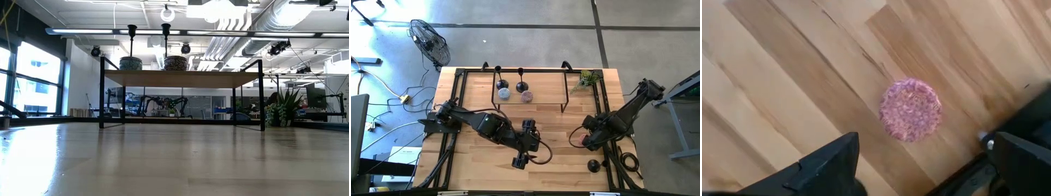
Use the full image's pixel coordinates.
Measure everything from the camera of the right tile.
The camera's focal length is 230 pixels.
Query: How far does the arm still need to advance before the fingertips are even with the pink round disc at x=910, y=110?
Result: roughly 11.5 centimetres
